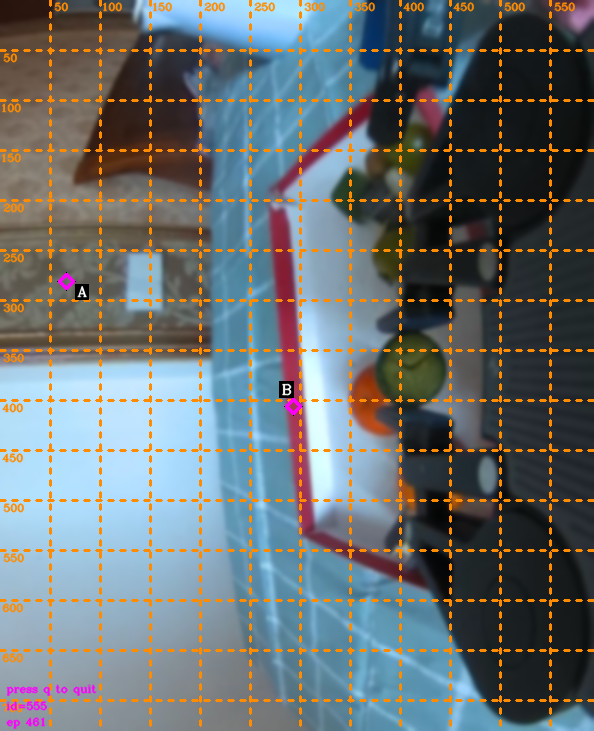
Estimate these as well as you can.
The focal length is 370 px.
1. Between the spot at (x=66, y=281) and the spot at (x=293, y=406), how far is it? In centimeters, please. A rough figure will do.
About 73 cm
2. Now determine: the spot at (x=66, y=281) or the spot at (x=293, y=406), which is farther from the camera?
The spot at (x=66, y=281)
